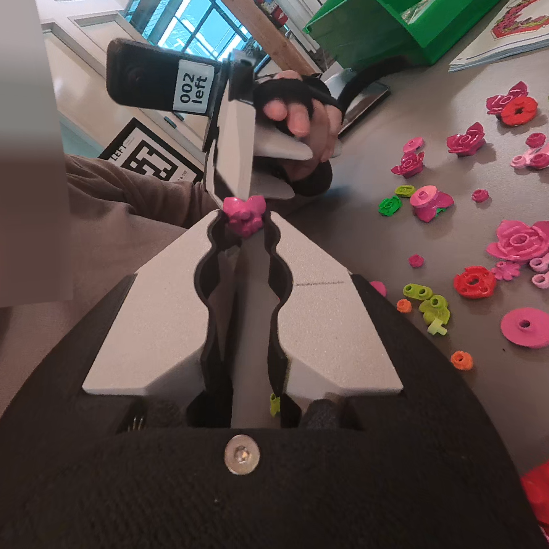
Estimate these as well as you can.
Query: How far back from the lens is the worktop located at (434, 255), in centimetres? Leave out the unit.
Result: 18.0
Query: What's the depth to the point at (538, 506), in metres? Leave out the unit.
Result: 0.099
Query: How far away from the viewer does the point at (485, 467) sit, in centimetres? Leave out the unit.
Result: 6.0
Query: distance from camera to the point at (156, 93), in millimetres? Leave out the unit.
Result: 219
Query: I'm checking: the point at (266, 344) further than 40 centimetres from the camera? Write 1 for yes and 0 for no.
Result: 0
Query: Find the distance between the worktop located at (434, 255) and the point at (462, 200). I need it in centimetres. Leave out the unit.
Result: 4.0
